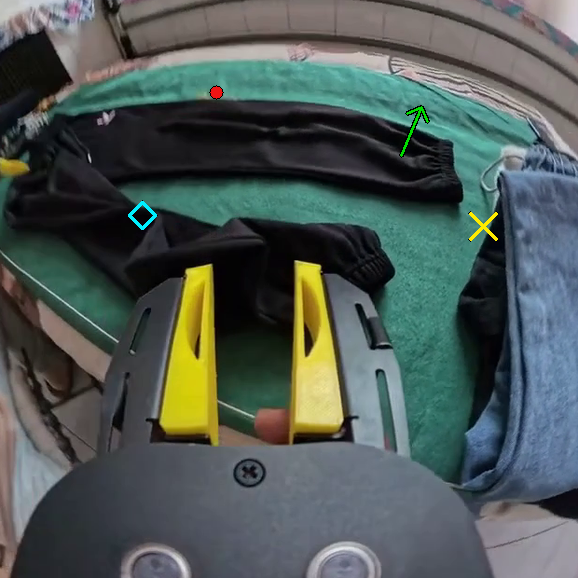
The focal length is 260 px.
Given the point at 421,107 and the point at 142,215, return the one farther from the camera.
Seen from the camera, of the point at 421,107 and the point at 142,215 the further one is the point at 421,107.

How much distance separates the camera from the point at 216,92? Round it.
Looking through the camera, the point at 216,92 is about 1.01 metres away.

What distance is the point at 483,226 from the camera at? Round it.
The distance between the lens and the point at 483,226 is 0.64 metres.

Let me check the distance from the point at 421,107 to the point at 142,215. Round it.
Going straight from the point at 421,107 to the point at 142,215 covers 1.18 metres.

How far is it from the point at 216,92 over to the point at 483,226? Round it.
The actual distance between the point at 216,92 and the point at 483,226 is close to 1.24 metres.

